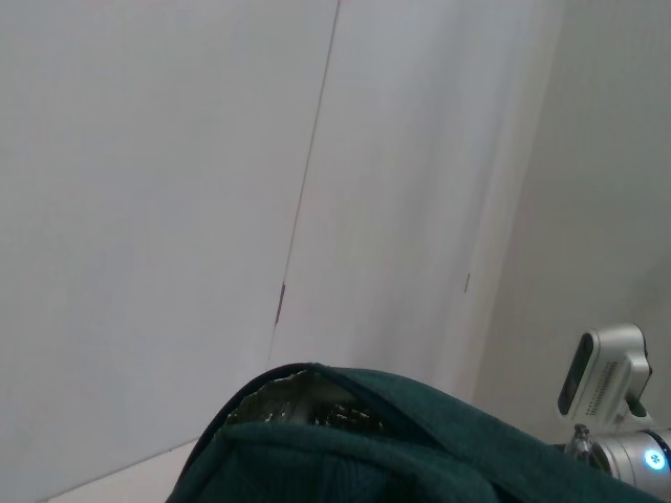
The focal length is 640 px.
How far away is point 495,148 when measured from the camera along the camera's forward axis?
3.925 ft

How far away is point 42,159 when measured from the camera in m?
0.370

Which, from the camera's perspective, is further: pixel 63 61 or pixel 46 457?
pixel 46 457

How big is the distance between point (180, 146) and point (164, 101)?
0.036 metres

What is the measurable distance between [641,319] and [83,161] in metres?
1.286

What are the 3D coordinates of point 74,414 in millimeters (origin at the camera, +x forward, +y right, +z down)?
(438, -172, 109)

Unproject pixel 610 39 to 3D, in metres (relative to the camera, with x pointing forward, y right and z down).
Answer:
(1.424, 0.622, -0.476)

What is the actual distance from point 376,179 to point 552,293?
83.6cm

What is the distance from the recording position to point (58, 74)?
0.366 meters

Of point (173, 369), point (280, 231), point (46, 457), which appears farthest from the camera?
point (280, 231)

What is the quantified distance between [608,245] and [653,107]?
309 mm

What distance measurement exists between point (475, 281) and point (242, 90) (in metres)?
0.883

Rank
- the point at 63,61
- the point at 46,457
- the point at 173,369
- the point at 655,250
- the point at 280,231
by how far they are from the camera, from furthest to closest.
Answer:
the point at 655,250, the point at 280,231, the point at 173,369, the point at 46,457, the point at 63,61

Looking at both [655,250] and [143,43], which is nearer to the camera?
[143,43]

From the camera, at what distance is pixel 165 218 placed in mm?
468

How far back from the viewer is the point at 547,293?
1.456 metres

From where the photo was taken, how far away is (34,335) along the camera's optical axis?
1.290ft

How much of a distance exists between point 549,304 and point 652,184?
0.332 metres

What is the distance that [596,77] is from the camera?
143.4 centimetres

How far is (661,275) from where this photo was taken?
1.359 metres

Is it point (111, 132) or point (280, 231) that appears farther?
point (280, 231)

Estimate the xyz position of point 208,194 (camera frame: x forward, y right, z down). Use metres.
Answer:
(0.505, -0.095, -0.047)

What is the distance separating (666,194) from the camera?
1361 mm
